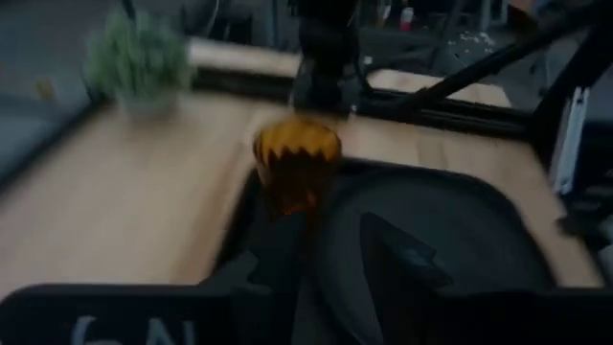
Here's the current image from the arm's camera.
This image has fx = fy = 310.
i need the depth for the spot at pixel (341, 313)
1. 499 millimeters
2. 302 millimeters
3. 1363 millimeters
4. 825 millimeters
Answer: 2.
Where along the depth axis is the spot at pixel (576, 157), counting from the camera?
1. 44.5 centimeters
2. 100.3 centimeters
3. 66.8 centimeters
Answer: 1.
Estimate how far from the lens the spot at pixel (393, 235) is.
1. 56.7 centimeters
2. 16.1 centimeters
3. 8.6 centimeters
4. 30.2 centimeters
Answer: 3.
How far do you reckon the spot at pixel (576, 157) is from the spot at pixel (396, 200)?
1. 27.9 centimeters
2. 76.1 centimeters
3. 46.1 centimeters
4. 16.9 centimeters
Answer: 1.
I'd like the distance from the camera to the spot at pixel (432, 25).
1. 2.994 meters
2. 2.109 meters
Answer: 2.
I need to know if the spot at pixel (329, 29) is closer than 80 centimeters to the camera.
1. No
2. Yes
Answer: 2.
